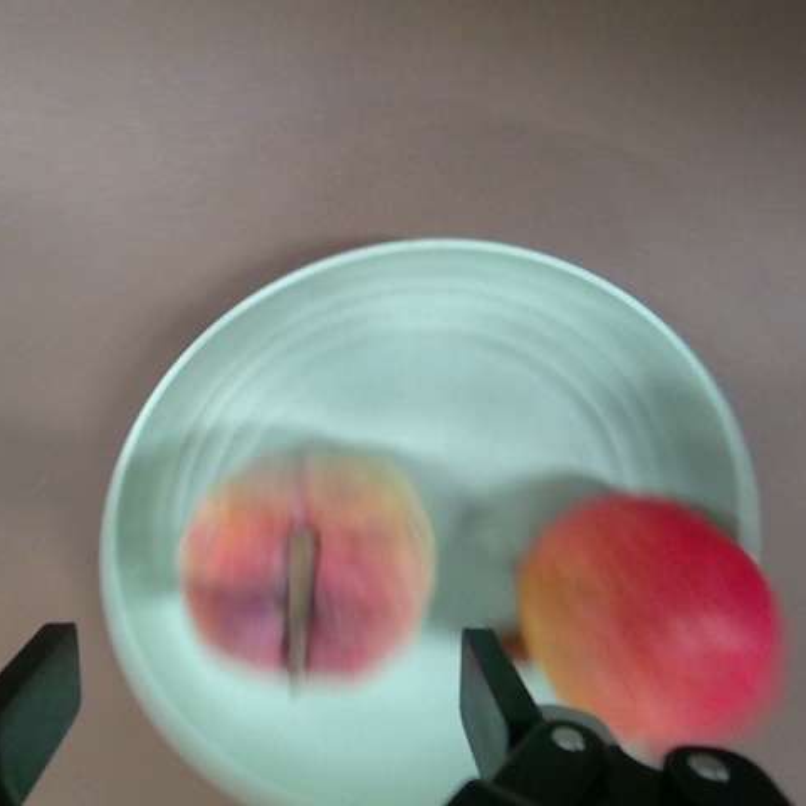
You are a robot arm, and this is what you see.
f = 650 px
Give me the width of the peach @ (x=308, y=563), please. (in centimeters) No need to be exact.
I'd put it at 8 centimeters.
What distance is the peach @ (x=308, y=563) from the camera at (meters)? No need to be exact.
Roughly 0.18 meters.
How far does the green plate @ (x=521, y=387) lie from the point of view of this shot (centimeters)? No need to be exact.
The camera is 24 centimeters from the green plate @ (x=521, y=387).
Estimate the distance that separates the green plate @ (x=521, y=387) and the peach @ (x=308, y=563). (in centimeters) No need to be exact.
Just about 11 centimeters.
